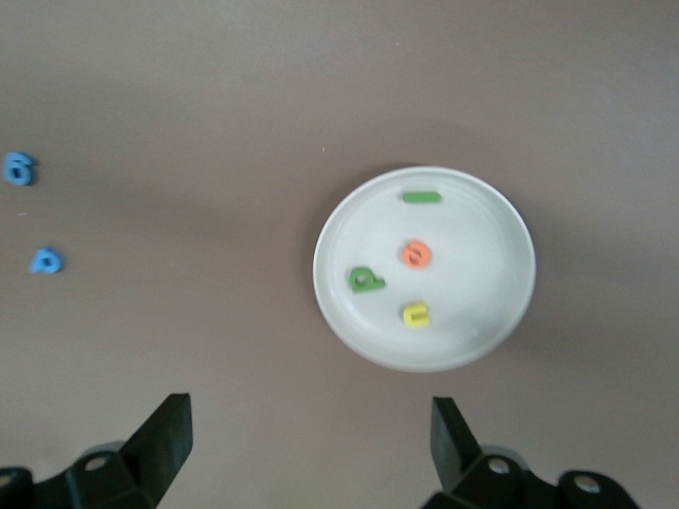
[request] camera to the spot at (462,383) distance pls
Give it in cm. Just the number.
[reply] 44
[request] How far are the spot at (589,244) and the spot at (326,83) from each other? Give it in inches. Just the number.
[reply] 11
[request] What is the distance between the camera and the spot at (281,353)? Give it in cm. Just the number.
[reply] 45
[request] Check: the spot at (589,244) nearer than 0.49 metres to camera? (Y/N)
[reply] Y
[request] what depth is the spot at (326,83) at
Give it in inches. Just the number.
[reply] 14
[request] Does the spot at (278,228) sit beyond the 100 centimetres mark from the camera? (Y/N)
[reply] N
